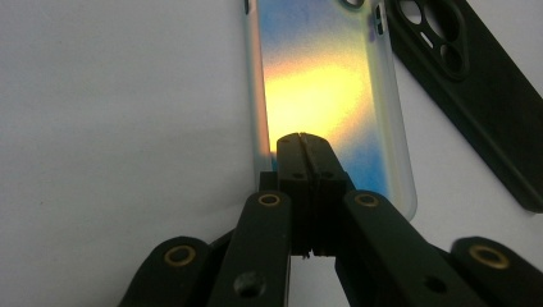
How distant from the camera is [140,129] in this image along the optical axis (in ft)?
0.309

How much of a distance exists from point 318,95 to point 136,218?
8.9 cm

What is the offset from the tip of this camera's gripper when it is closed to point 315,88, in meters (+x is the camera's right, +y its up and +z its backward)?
(0.010, 0.032, -0.016)

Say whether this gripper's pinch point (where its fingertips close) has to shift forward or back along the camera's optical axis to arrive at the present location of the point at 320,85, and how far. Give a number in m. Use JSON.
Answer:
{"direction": "forward", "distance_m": 0.018}

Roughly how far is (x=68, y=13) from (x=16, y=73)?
0.027 meters

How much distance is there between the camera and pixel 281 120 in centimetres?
11.6

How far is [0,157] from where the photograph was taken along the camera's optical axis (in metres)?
0.078

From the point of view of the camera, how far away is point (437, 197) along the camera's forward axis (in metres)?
0.145

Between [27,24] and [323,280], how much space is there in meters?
0.136

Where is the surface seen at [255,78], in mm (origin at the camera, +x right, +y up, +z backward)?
(-7, 31, -115)

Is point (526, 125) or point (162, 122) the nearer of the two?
point (162, 122)

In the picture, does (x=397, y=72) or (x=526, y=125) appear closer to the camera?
(x=397, y=72)

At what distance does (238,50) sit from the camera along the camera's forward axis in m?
0.116

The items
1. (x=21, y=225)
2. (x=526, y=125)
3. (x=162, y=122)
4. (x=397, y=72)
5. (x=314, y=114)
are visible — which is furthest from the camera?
(x=526, y=125)

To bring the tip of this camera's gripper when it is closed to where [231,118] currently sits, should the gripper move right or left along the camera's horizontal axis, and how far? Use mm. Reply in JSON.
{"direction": "left", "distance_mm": 26}

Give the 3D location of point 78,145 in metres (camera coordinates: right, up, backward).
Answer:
(-0.060, 0.003, -0.086)

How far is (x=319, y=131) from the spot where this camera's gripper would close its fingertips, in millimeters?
21

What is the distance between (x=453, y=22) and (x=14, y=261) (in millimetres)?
234

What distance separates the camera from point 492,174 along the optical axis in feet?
0.550

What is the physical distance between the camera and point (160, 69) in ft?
0.332

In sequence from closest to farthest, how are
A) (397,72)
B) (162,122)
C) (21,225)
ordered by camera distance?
1. (21,225)
2. (162,122)
3. (397,72)

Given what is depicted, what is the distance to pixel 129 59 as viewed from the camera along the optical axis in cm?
9.8

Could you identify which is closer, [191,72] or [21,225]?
[21,225]

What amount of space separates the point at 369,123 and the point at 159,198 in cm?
10.1

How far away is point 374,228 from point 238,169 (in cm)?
5.7

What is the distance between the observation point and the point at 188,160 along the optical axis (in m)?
0.099

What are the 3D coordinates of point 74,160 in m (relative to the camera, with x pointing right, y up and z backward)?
(-0.061, -0.002, -0.085)
